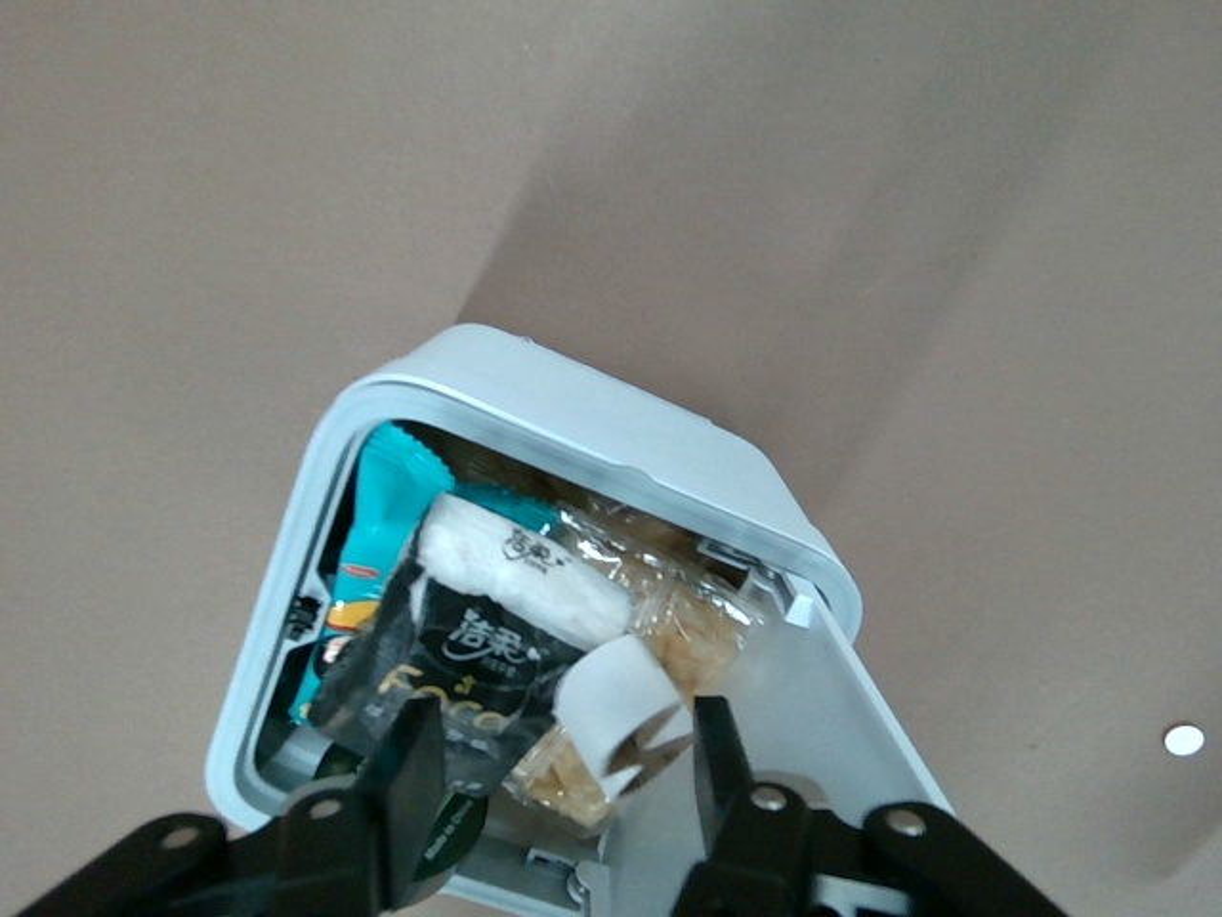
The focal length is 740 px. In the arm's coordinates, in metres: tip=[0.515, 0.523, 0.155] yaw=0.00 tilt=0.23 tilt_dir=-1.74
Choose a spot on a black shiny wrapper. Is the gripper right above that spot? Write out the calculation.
Black shiny wrapper: pixel (443, 669)
Going straight down, the gripper lands at: (570, 708)
Error right in the picture ≈ -0.028 m
Error up in the picture ≈ 0.009 m
Picture right, in the arm's axes = (cos(yaw), sin(yaw)) = (cos(0.00), sin(0.00)) = (1.000, 0.000)
Picture up, in the arm's axes = (-sin(yaw), cos(yaw)) = (0.000, 1.000)
Move = error right · picture right + error up · picture up = -0.028 · (1.000, 0.000) + 0.009 · (0.000, 1.000) = (-0.028, 0.009) m
New position = tip + move = (0.515, 0.523) + (-0.028, 0.009) = (0.487, 0.532) m
Distance to move = √((-0.028)² + 0.009²) = 0.029 m
Lined up (within 0.02 m)? 0.029 ≥ 0.02, so no
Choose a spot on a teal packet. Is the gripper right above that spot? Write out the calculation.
Teal packet: pixel (382, 507)
Going straight down, the gripper lands at: (570, 708)
Error right in the picture ≈ -0.048 m
Error up in the picture ≈ 0.038 m
Picture right, in the arm's axes = (cos(yaw), sin(yaw)) = (cos(0.00), sin(0.00)) = (1.000, 0.000)
Picture up, in the arm's axes = (-sin(yaw), cos(yaw)) = (0.000, 1.000)
Move = error right · picture right + error up · picture up = -0.048 · (1.000, 0.000) + 0.038 · (0.000, 1.000) = (-0.048, 0.038) m
New position = tip + move = (0.515, 0.523) + (-0.048, 0.038) = (0.467, 0.561) m
Distance to move = √((-0.048)² + 0.038²) = 0.061 m
Lined up (within 0.02 m)? 0.061 ≥ 0.02, so no
